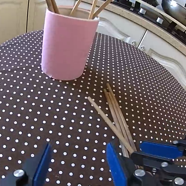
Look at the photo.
**Question:** Give the depth of the pink cup located at (67,46) relative to the camera.
A: 0.187 m
B: 0.106 m
**Answer:** A

**Question:** What's the z-distance of the round dotted table located at (9,104) from the camera?
A: 0.308 m
B: 0.166 m
C: 0.090 m
**Answer:** B

**Question:** Tell me how far into the scene the surface at (159,145) sits, measured from the camera.
A: 0.147 m
B: 0.067 m
**Answer:** A

**Question:** between the surface at (24,74) and the surface at (172,24) which is further from camera
A: the surface at (24,74)
B: the surface at (172,24)
**Answer:** B

**Question:** Depth-wise, how much farther is the surface at (130,4) than the surface at (15,62)?
A: 1.418 m
B: 0.837 m
C: 0.494 m
**Answer:** C

**Question:** Find the depth of the surface at (93,104).
A: 0.190 m
B: 0.121 m
C: 0.048 m
D: 0.076 m
**Answer:** A

**Question:** I'd like the distance from the camera to the surface at (57,56).
A: 0.404 m
B: 0.096 m
C: 0.197 m
**Answer:** C

**Question:** How distant is the pink cup located at (67,46) from the round dotted table located at (9,104)?
A: 0.058 m
B: 0.082 m
C: 0.116 m
D: 0.041 m
**Answer:** C

